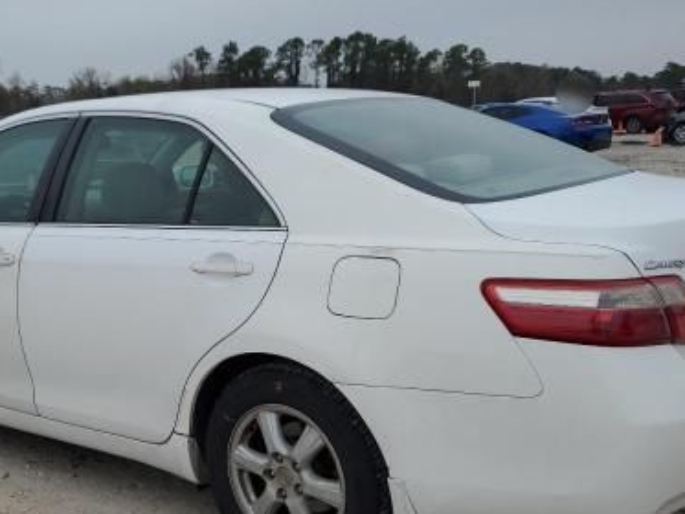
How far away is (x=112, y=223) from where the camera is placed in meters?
3.51

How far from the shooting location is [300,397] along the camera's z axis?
2.90 meters

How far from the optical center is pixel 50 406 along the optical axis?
364cm

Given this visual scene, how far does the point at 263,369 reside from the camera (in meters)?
3.00

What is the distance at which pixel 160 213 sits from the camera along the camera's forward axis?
3399 millimetres

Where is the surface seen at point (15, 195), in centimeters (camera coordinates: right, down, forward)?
(-133, -25, 391)

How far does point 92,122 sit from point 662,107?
3373 centimetres

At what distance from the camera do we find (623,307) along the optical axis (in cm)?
252

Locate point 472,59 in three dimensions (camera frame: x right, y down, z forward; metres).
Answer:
(7.77, -11.86, 60.68)

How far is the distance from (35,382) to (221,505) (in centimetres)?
97

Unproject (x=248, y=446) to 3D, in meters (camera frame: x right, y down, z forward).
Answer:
(-0.30, 0.61, 3.11)

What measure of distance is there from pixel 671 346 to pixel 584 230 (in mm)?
370

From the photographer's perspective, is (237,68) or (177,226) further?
(237,68)

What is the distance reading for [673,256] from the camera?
2.65m

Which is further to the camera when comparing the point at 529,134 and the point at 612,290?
the point at 529,134

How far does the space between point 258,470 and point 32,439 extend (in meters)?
1.83

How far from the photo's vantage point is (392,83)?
55.4 m

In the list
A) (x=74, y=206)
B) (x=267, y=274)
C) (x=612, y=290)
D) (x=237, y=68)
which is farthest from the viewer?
(x=237, y=68)

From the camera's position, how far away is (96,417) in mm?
3487

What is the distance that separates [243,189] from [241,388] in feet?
2.12

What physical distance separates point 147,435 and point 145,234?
708mm

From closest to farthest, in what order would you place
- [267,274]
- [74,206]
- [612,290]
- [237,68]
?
[612,290]
[267,274]
[74,206]
[237,68]

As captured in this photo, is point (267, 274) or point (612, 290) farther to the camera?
point (267, 274)
